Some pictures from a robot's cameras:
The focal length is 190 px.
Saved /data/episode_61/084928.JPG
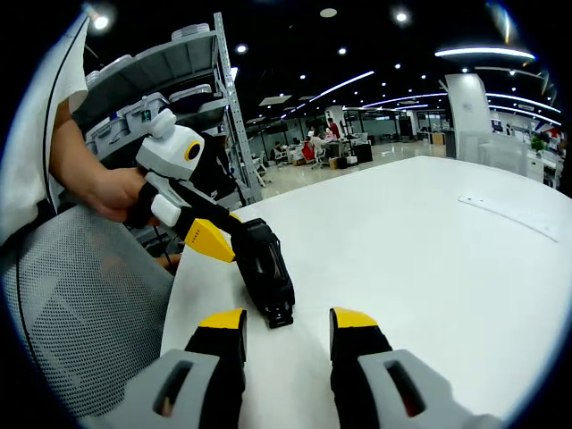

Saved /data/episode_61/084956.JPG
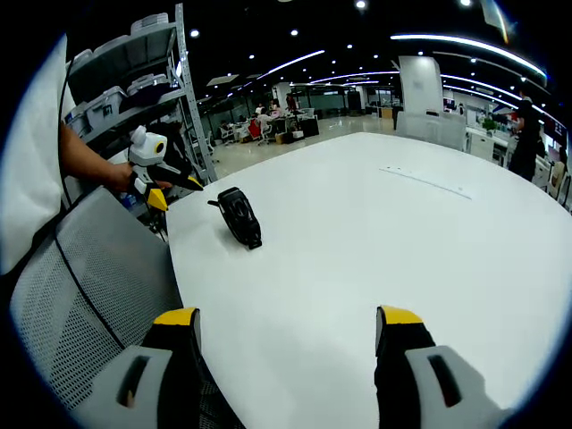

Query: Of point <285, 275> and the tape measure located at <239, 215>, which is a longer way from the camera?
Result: Depth comparison of point <285, 275> and the tape measure located at <239, 215>: the farther is the tape measure located at <239, 215>.
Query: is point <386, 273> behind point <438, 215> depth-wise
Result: No.
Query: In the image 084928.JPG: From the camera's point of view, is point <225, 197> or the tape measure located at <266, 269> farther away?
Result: Comparing how far the tape measure located at <266, 269> and point <225, 197> are from the camera, the farther is point <225, 197>.
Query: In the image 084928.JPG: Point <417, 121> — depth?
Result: Point <417, 121> has a depth from the camera of 474 cm.
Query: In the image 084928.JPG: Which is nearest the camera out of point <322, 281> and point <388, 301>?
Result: The nearer to the camera, of point <322, 281> and point <388, 301>, is point <388, 301>.
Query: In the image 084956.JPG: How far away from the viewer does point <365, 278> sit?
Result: The distance from the camera to point <365, 278> is 22 cm.
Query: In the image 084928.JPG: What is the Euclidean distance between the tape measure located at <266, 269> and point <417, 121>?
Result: The real-world distance between the tape measure located at <266, 269> and point <417, 121> is approximately 731 cm.
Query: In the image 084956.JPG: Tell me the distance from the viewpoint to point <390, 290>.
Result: Point <390, 290> sits 20 cm from the camera.
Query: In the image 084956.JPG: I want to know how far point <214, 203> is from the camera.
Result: Point <214, 203> is at a depth of 48 cm.
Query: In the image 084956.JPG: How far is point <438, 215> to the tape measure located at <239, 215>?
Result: As the crow flies, point <438, 215> to the tape measure located at <239, 215> is 37 cm.
